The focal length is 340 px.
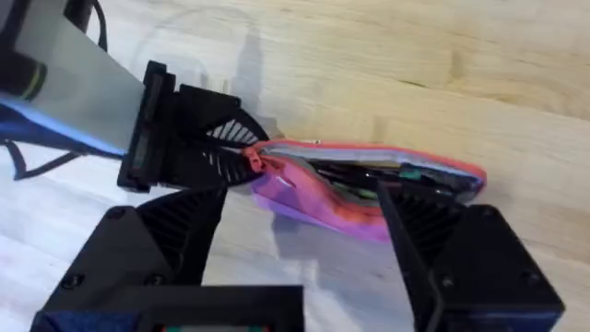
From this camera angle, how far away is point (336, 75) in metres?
0.39

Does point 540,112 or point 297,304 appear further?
point 540,112

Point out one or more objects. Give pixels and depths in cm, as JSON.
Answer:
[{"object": "bag", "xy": [369, 180], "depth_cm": 32.3}]

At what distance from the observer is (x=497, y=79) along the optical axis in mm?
356

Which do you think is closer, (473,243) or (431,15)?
(473,243)

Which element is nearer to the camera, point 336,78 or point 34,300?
point 336,78

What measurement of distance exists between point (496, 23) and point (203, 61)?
338mm

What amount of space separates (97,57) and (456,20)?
35.1 centimetres

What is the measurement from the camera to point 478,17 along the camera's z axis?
1.203ft

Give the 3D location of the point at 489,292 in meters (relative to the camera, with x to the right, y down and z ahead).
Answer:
(0.058, 0.040, 0.103)

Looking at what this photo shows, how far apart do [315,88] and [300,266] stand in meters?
0.20

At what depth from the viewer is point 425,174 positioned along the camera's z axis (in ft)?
1.05

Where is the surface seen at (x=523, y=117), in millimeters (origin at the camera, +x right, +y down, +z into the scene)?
(231, -45, 347)

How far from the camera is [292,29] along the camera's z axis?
0.41 metres

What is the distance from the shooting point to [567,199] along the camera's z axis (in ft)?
1.09

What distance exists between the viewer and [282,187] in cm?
32.9

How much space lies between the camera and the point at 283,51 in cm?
40.4

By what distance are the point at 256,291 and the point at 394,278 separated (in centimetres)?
28.8
